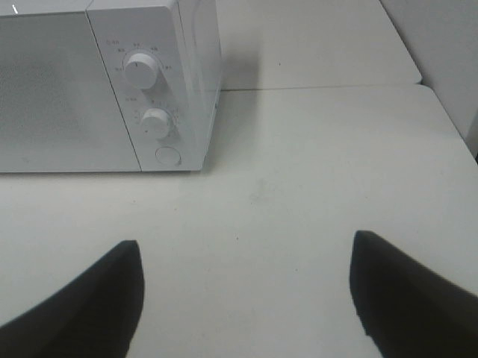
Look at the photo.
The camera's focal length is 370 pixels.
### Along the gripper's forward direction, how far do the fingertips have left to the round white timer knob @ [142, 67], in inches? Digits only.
13.2

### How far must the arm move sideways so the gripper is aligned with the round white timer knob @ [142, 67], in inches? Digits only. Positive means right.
-4.0

